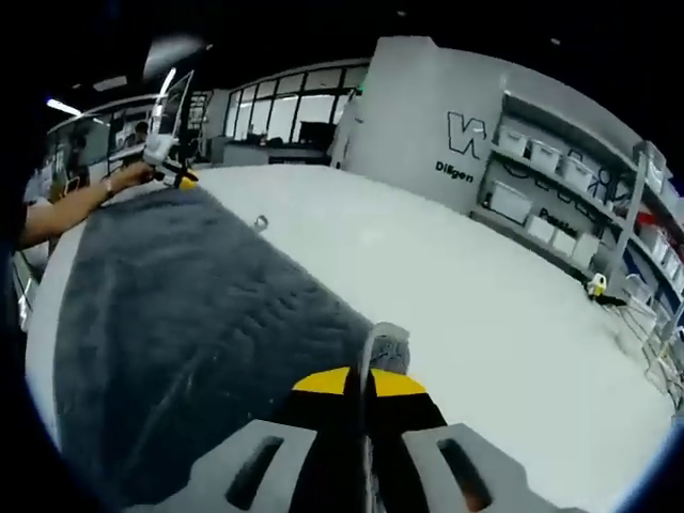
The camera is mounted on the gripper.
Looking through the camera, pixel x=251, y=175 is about sixty-six centimetres away.
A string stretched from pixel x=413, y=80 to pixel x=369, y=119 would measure seventy-eight centimetres.
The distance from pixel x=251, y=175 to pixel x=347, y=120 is two hundred fifteen centimetres.
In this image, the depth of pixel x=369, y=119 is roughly two hundred thirty-nine centimetres.
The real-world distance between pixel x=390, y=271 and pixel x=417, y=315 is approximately eight centimetres.
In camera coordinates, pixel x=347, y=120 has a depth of two hundred twenty-six centimetres.
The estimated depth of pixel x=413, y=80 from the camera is one hundred ninety-six centimetres.
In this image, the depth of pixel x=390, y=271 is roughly thirty centimetres.
